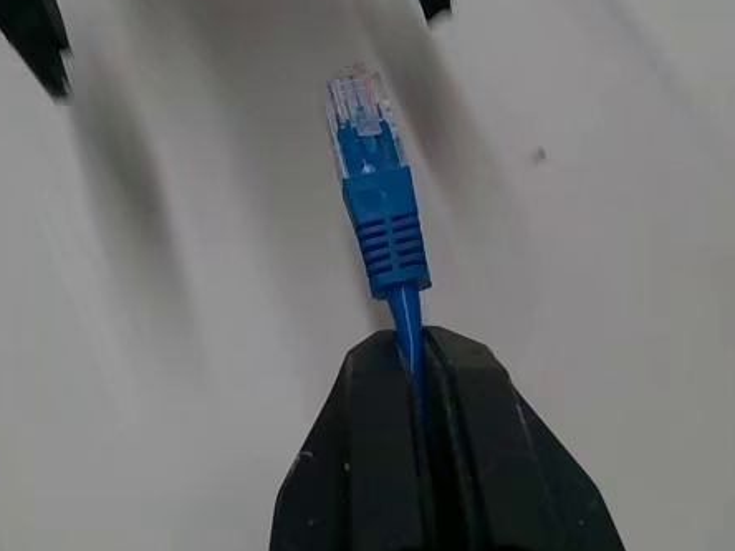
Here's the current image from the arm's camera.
Measured in 3D, the distance from pixel <547, 447> to pixel <366, 176> is 5.6 cm.
Pixel <153, 361> lies at a distance from pixel <623, 38> of about 16.6 cm.
Going straight from pixel <331, 156> to pixel <378, 356> covers 9.7 cm.
The distance between the camera and pixel <504, 407> comes out to 7.2 cm.
